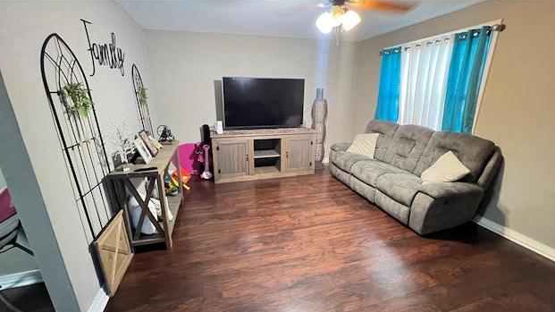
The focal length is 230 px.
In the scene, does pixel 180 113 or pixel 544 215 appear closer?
pixel 544 215

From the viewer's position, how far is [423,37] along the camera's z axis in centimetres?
312

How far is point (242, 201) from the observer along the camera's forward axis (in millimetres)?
2994

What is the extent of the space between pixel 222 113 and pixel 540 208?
3.94 m

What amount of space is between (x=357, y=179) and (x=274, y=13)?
2321mm

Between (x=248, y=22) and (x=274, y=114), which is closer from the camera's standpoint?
(x=248, y=22)

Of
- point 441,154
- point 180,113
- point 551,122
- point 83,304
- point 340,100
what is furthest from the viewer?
point 340,100

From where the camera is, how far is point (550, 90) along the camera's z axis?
1931 millimetres

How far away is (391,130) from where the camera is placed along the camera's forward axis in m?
3.46

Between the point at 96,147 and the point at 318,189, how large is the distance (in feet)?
8.59

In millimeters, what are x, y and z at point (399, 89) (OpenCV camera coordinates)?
(1884, -1014, 3537)

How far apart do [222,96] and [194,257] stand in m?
2.36

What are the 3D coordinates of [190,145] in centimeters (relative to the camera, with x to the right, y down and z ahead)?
(-147, -18, 392)

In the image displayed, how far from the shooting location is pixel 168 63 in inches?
141

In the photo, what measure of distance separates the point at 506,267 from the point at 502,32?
2.17 metres

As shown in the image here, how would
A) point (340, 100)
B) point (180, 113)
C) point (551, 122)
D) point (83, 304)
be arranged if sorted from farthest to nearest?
point (340, 100), point (180, 113), point (551, 122), point (83, 304)

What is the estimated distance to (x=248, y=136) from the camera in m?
3.55

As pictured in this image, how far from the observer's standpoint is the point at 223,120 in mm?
3748

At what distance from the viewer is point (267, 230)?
2.39 meters

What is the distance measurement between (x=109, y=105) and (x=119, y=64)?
1.88 ft

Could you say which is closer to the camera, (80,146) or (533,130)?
(80,146)

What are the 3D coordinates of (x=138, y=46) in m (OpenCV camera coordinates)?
(-1.82, -1.43, 3.03)

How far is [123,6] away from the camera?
97.3 inches
